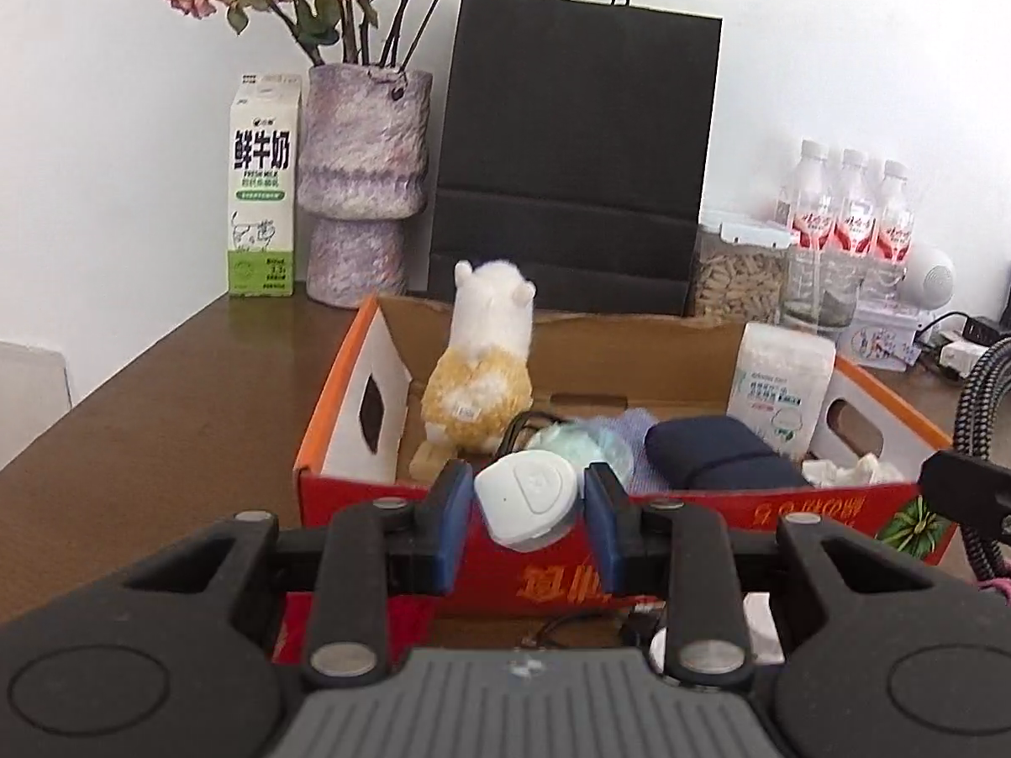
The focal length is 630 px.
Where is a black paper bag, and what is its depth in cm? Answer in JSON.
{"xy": [577, 155], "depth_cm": 57.1}
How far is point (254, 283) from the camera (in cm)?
61.3
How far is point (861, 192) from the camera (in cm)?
65.8
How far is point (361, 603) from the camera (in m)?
0.070
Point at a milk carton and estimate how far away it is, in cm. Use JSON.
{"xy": [264, 188], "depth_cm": 58.7}
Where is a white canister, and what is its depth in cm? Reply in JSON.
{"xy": [783, 390], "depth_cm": 38.4}
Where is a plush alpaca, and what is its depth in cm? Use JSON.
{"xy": [485, 365], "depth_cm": 31.0}
